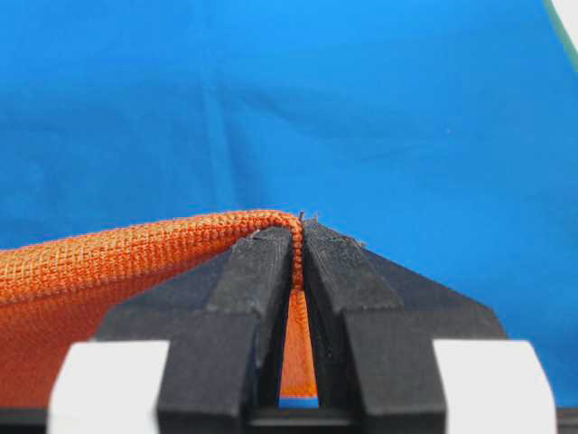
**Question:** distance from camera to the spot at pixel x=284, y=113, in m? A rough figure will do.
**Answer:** 0.37

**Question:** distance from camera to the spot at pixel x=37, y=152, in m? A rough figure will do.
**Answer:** 0.36

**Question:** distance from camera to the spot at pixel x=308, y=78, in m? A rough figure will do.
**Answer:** 0.39

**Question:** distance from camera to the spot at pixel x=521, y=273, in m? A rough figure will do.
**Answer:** 0.33

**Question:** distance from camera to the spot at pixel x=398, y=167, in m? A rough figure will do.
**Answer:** 0.36

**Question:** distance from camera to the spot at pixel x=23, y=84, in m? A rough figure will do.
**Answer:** 0.38

